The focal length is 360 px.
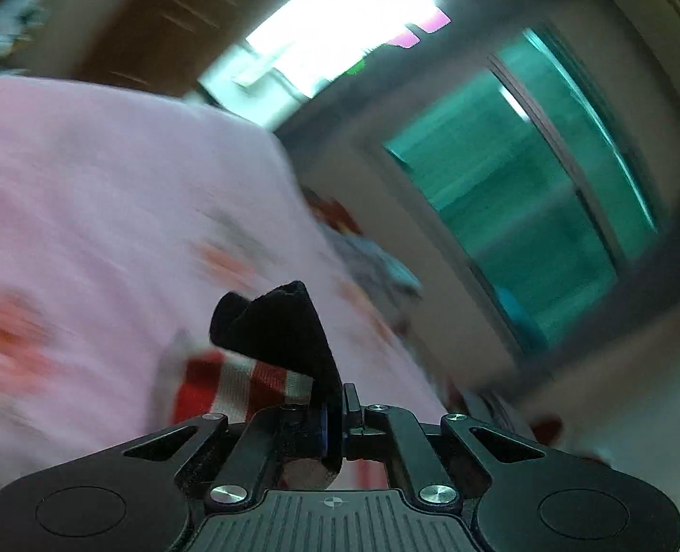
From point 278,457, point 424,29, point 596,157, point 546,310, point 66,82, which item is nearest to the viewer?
point 278,457

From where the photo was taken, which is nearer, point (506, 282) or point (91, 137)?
point (91, 137)

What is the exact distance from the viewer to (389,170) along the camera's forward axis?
1824 millimetres

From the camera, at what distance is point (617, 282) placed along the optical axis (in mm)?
1642

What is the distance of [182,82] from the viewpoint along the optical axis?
6.255ft

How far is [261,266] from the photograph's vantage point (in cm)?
33.2

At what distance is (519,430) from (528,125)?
161.2 centimetres

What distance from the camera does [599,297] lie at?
1716mm

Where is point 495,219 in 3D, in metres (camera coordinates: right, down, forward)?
(0.884, -0.334, 1.893)

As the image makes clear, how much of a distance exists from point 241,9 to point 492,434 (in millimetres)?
2402

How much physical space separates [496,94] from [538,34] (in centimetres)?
50.0

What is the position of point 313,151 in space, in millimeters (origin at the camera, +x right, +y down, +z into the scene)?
(-138, -665, 1822)

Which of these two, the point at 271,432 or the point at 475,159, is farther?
the point at 475,159

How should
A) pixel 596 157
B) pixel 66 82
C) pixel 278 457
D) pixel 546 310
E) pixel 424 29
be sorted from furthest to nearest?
pixel 546 310
pixel 596 157
pixel 424 29
pixel 66 82
pixel 278 457

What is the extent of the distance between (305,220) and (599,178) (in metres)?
2.036

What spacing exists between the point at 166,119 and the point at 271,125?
5.261 ft

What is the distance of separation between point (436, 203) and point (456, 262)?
0.341 meters

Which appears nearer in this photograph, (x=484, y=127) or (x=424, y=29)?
(x=424, y=29)

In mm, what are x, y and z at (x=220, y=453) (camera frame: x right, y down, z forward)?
(-30, 45, 79)

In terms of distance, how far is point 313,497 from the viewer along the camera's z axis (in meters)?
0.057

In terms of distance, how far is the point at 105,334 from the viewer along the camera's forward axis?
0.495 feet

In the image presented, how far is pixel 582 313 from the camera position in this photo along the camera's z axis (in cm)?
176.0

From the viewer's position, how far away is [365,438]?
9.5 centimetres
